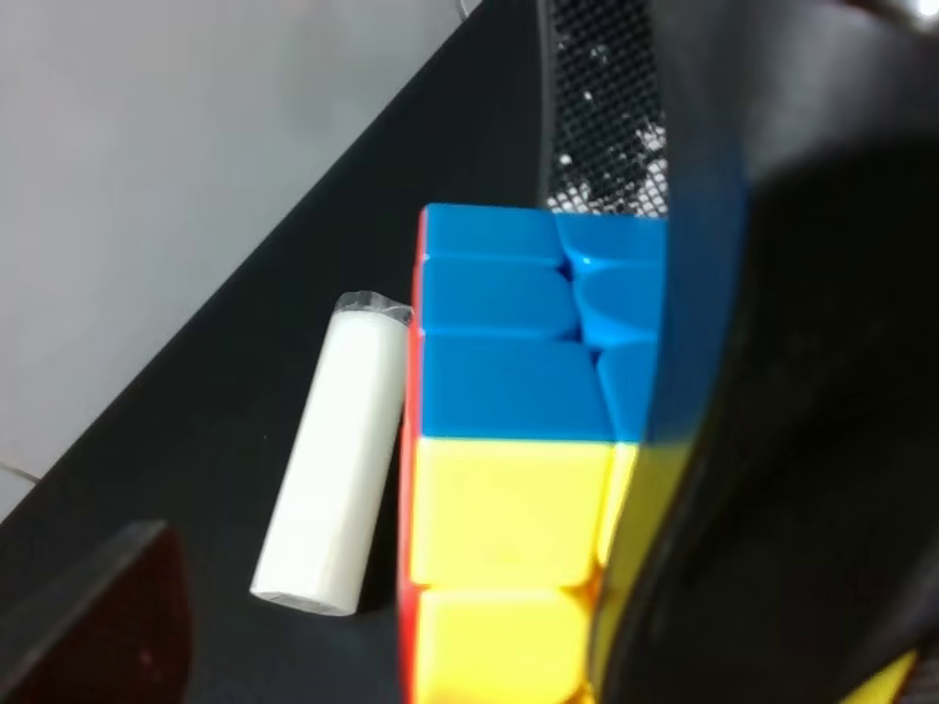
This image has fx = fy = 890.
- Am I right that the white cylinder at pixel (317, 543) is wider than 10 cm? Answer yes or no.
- No
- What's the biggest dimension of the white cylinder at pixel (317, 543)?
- Approximately 16.2 cm
